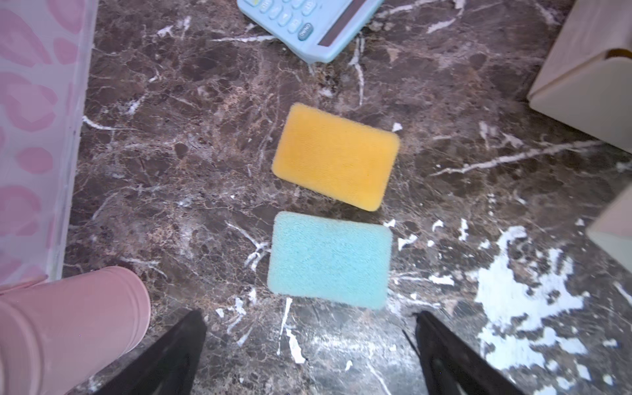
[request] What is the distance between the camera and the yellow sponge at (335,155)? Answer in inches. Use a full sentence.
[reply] The estimated depth of the yellow sponge at (335,155) from the camera is 8.1 inches.
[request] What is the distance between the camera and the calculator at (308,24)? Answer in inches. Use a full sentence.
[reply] The estimated depth of the calculator at (308,24) from the camera is 8.6 inches.
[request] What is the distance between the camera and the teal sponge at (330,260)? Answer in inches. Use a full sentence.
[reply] The estimated depth of the teal sponge at (330,260) from the camera is 8.0 inches.
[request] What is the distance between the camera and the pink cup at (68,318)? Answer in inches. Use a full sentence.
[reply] The estimated depth of the pink cup at (68,318) from the camera is 6.8 inches.
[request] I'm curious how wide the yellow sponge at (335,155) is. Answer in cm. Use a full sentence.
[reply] The real width of the yellow sponge at (335,155) is roughly 7.0 centimeters.
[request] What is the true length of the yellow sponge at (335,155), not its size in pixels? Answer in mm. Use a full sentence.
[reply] Physically, the yellow sponge at (335,155) is about 107 millimeters in length.
